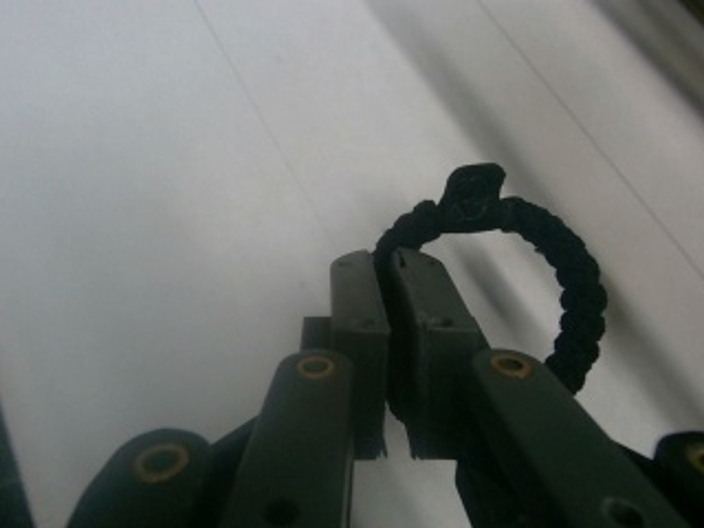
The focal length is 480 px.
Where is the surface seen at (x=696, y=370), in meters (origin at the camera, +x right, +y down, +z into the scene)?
(0.097, 0.030, 0.136)

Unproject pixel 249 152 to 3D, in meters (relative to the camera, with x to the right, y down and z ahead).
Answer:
(-0.034, -0.037, 0.159)

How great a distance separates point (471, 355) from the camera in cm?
7.8

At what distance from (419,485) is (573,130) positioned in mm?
121

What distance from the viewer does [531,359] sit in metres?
0.075

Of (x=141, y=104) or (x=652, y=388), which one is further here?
(x=141, y=104)

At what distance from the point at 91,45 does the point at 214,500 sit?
0.179m

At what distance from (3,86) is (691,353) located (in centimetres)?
24.3

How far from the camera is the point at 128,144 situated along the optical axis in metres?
0.161

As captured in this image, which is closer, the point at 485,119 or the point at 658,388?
the point at 658,388

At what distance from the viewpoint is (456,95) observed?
165mm

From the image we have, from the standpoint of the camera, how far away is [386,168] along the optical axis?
157 millimetres

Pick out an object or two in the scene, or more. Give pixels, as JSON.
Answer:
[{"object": "black braided bracelet", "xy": [546, 273]}]

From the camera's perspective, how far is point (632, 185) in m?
0.153

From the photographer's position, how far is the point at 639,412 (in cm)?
13.3

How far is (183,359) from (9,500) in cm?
6.4

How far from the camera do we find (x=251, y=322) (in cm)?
14.2

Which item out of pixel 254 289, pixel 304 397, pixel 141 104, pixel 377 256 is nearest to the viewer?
pixel 304 397
